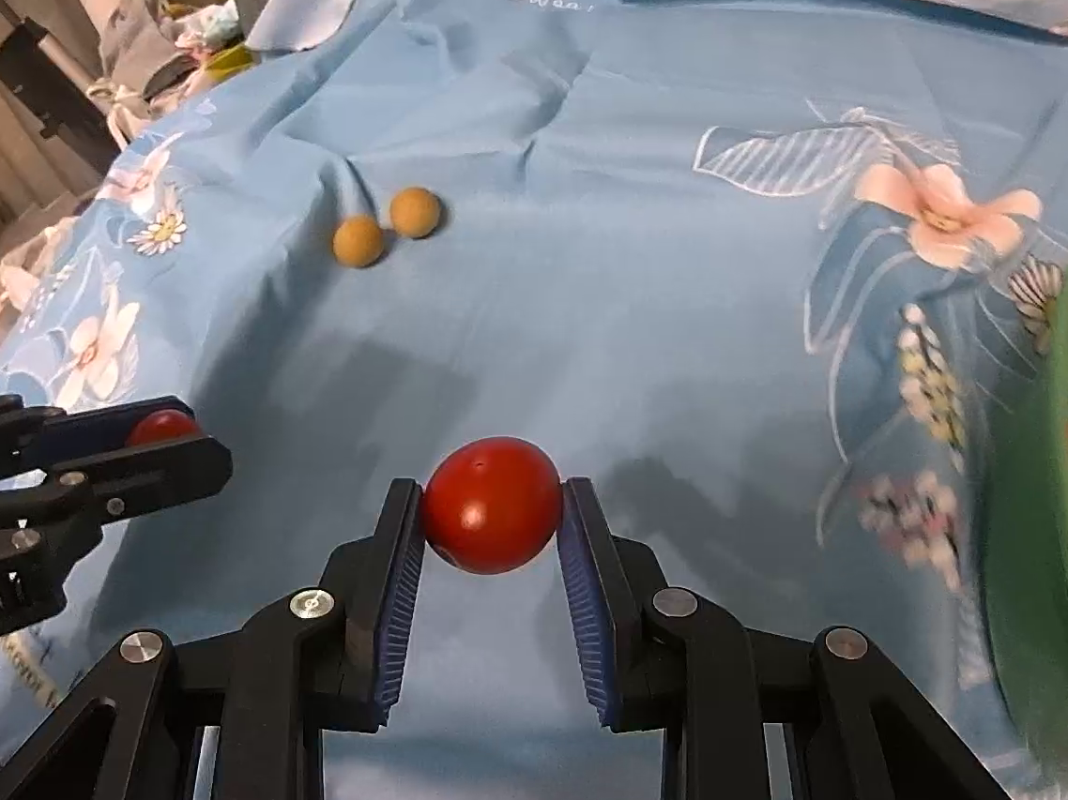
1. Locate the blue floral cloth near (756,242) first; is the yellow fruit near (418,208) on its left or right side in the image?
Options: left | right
left
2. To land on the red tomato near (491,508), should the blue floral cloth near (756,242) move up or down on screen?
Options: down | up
down
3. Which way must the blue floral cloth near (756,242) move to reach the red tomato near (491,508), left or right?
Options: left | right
left
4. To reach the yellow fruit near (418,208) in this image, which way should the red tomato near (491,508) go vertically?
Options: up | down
up
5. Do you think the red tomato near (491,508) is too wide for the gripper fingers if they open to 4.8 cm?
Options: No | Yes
No
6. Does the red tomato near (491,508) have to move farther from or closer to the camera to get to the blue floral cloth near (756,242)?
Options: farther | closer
farther
